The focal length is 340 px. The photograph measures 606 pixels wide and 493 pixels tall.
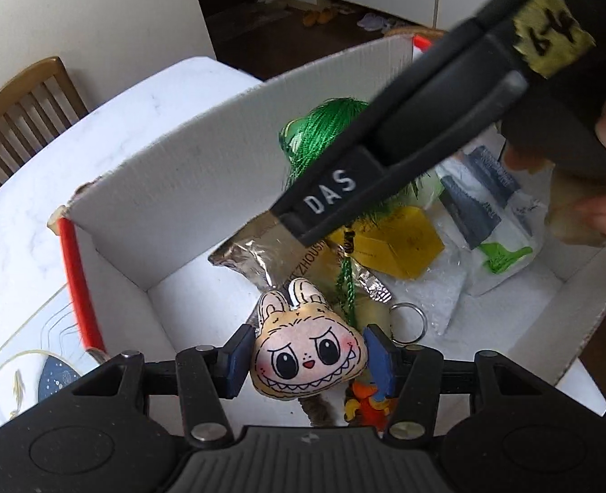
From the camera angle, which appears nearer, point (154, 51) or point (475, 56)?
point (475, 56)

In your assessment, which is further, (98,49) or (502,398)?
(98,49)

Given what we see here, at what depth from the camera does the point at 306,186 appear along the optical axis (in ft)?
0.31

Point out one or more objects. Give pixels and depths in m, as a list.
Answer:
- tassel (335, 116): 0.166 m
- yellow packet (402, 239): 0.181 m
- orange toy (371, 406): 0.173 m
- silver foil packet (258, 256): 0.198 m
- cream plush keychain (307, 343): 0.136 m
- white cardboard box (203, 161): 0.205 m

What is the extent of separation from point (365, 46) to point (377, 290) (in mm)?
168

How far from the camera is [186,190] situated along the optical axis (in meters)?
0.21

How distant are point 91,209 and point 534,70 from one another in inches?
8.38

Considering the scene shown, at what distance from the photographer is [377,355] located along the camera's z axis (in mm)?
122

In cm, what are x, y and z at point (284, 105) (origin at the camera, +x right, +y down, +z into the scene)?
(-1.2, -9.3, 20.9)

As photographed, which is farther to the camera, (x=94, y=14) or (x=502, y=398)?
(x=94, y=14)

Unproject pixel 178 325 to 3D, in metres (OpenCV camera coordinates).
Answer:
(-0.092, 0.057, 0.232)

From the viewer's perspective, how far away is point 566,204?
0.08 metres

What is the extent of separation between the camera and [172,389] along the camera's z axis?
94 mm

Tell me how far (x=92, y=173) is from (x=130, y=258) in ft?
0.67

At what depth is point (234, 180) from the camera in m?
0.23

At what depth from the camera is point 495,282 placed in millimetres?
197

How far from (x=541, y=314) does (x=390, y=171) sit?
20.8cm

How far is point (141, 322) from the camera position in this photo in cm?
19.3
